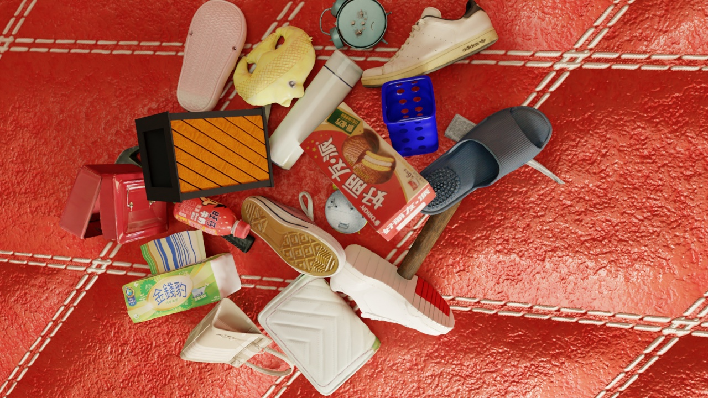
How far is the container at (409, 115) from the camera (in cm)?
85.8
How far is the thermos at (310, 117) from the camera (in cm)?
92.1
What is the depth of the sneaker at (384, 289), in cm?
92.9
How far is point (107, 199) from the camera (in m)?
0.858
